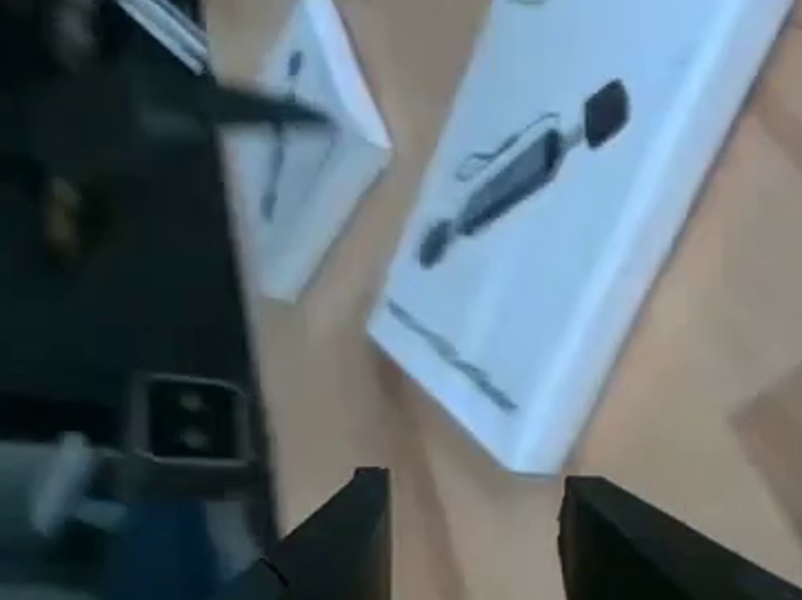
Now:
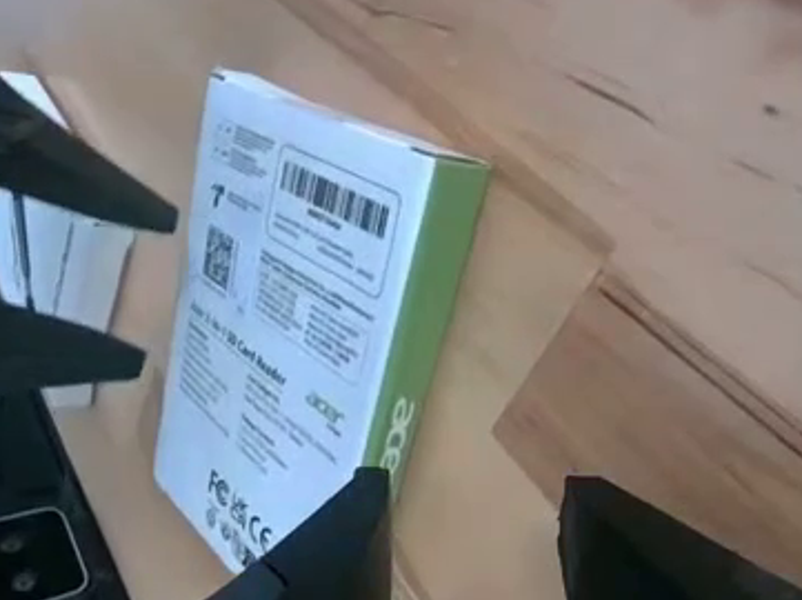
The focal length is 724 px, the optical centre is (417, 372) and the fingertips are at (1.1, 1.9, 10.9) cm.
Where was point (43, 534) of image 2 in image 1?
[218, 404]
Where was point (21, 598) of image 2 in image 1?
[190, 452]
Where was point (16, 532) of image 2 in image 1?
[198, 394]
